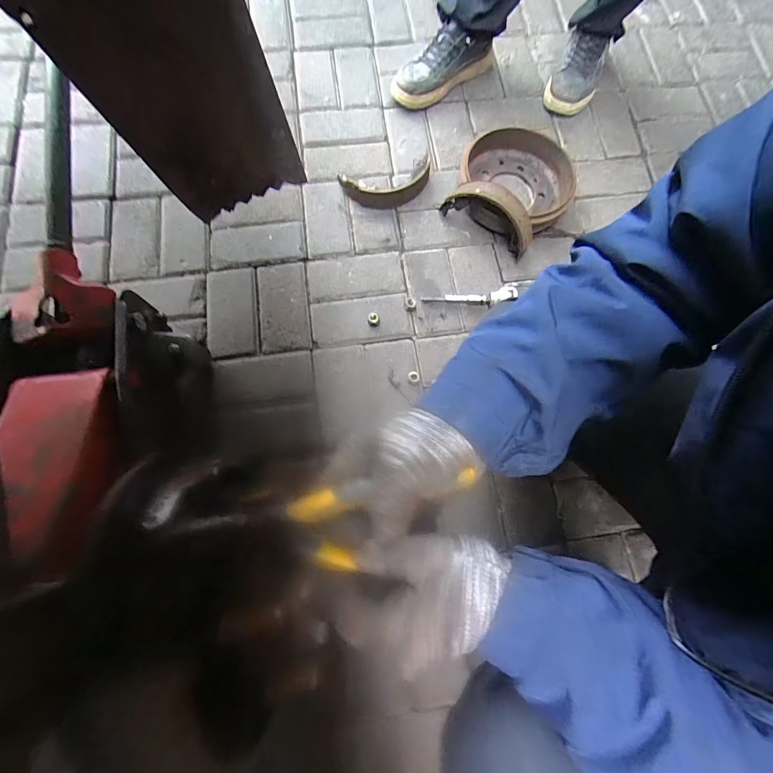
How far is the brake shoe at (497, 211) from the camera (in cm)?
73.0
